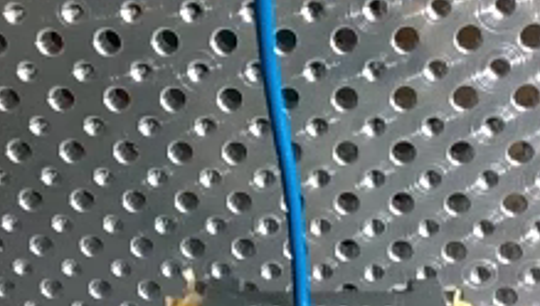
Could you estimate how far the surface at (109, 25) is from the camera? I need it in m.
The surface at (109, 25) sits about 0.257 m away.
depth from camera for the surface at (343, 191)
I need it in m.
It's 0.269 m away.
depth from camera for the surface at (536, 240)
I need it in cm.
About 26.5 cm from the camera.
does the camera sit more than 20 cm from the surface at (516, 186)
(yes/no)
yes
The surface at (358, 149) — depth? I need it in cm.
26.2 cm from the camera.
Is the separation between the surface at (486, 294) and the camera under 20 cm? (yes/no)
no
